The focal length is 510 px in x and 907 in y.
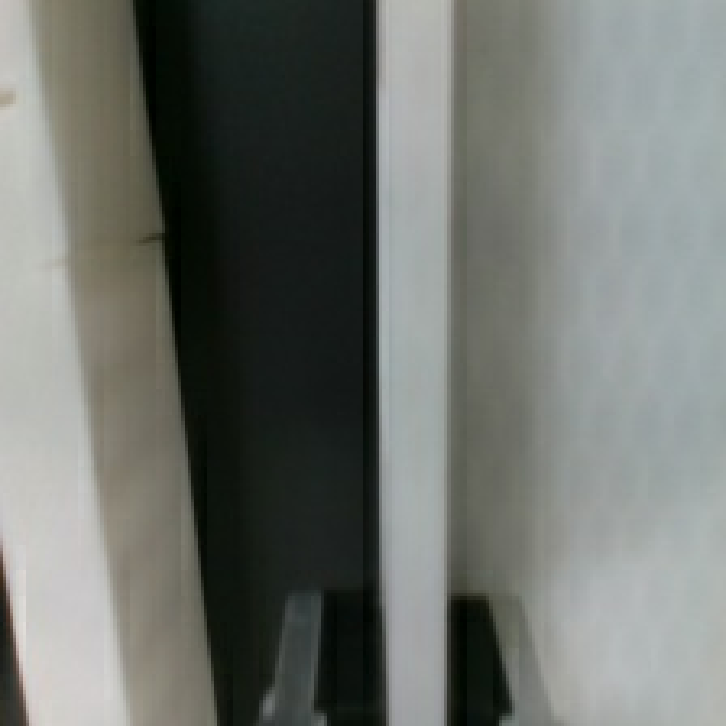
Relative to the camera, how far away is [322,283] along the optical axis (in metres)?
0.11

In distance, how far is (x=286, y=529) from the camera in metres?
0.11

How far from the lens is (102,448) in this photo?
91 millimetres

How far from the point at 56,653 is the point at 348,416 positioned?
60 millimetres

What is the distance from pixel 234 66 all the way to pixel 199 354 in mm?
35

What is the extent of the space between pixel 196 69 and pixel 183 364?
0.04 m

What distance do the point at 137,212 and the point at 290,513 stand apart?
0.05 m

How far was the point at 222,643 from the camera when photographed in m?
0.12

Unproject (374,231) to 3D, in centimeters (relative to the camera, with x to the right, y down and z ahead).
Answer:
(0.1, -1.4, 10.4)

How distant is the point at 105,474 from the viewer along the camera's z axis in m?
0.09

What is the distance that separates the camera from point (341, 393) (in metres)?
0.11

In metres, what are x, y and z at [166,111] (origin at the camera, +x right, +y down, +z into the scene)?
(-0.042, -0.029, 0.107)

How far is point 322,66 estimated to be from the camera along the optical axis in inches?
4.01

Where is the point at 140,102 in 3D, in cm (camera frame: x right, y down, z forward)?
(-4.7, -3.0, 10.6)

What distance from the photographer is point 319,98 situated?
103mm

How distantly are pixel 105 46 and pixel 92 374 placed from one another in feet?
0.12

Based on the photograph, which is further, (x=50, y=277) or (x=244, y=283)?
(x=244, y=283)

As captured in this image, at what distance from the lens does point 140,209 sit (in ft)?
0.34

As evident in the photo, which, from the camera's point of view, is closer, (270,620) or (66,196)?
(66,196)

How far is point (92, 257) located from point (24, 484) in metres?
0.03

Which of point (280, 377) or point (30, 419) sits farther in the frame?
point (280, 377)
